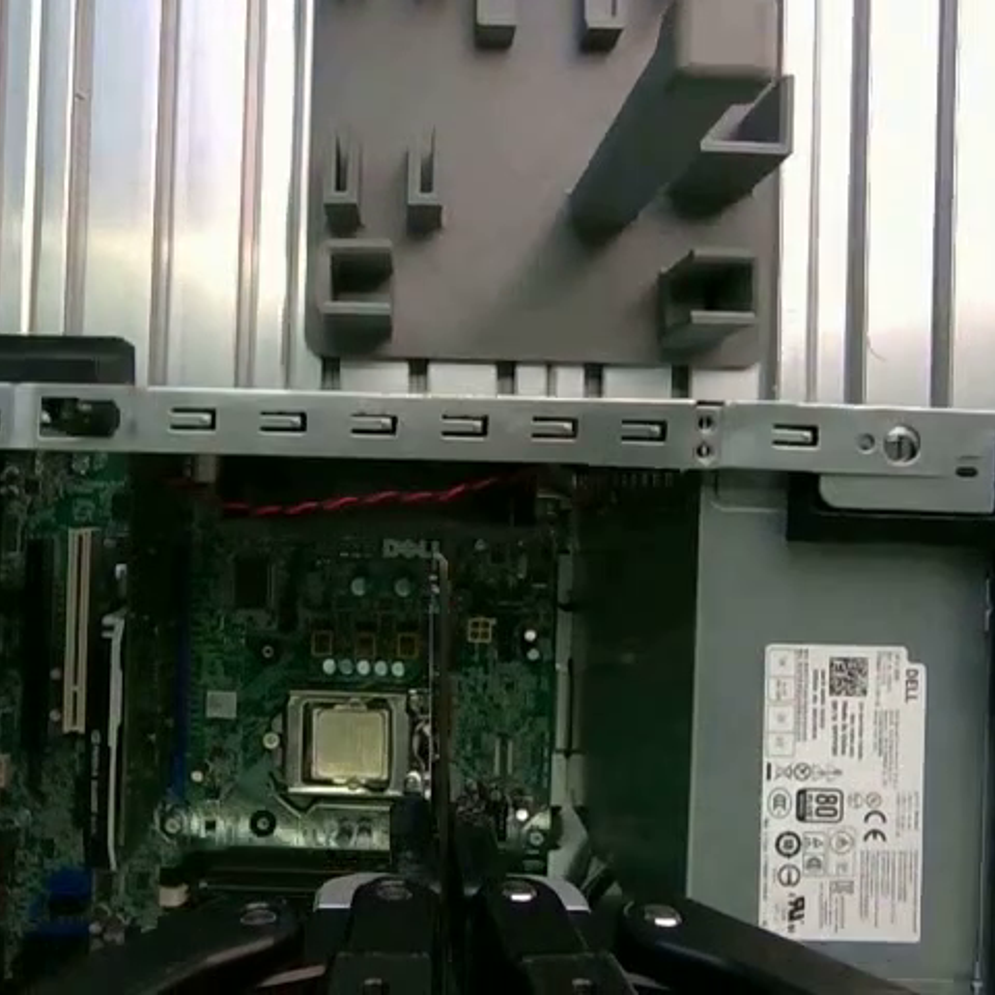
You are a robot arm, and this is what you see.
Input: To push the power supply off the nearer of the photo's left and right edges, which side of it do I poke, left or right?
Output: Left.
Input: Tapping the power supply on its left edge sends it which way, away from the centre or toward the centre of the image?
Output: Away from the centre.
